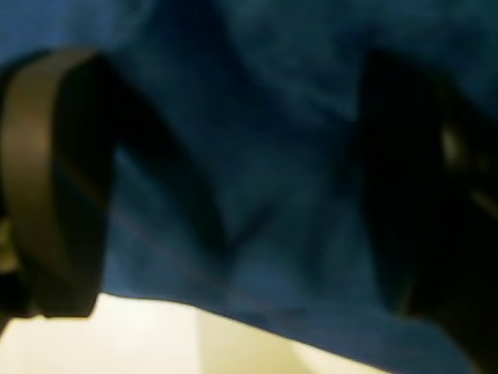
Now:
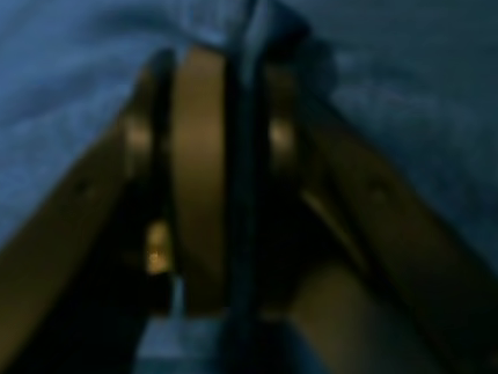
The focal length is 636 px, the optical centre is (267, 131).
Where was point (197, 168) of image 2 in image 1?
moved
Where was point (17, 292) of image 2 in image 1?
on the gripper
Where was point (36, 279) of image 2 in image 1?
on the gripper
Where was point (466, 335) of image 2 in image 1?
on the gripper
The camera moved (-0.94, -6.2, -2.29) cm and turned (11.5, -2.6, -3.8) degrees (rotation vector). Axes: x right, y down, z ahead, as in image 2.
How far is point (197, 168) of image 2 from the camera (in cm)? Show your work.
In image 1: it moved, so can't triangulate
Depth ≈ 9.2 cm
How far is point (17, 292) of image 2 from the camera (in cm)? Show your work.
In image 1: it moves with the camera, so can't triangulate
Depth ≈ 6.5 cm
